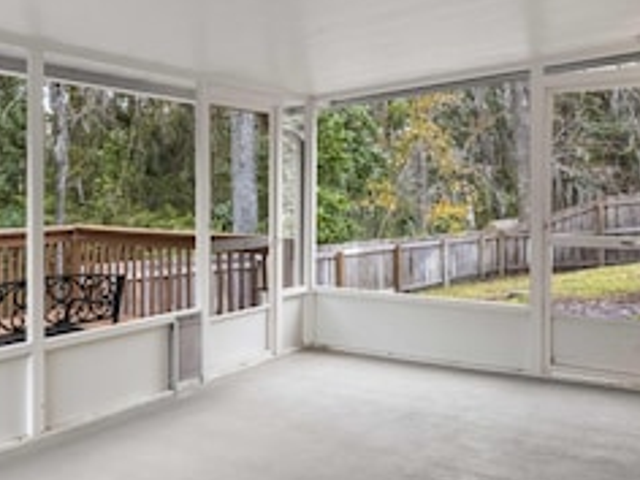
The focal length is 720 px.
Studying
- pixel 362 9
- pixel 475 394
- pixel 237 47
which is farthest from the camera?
pixel 475 394

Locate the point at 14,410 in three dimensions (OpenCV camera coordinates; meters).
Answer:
(-1.80, 1.01, 4.00)

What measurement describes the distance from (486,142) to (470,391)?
2284 millimetres

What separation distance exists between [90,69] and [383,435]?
2977 millimetres

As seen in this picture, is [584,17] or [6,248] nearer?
[584,17]

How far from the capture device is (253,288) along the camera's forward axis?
6.38 metres

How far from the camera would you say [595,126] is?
5804 mm

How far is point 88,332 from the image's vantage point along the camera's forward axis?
4.51 meters

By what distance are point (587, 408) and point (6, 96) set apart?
287 inches

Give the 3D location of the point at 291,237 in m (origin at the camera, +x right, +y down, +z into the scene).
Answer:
(-0.33, -0.04, 6.83)

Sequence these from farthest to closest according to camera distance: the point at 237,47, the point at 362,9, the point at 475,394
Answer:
the point at 475,394
the point at 237,47
the point at 362,9

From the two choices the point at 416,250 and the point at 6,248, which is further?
the point at 416,250

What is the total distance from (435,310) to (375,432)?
6.82ft

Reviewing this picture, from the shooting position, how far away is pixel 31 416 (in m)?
4.07

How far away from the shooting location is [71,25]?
379 centimetres

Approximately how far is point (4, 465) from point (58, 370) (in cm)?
76

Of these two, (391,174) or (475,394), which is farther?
(391,174)

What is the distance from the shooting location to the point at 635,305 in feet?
19.0

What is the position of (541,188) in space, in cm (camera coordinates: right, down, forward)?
(160, -42, 594)

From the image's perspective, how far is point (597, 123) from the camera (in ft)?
19.1

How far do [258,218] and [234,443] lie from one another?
263cm

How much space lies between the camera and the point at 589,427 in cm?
485

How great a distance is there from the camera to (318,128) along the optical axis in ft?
23.5
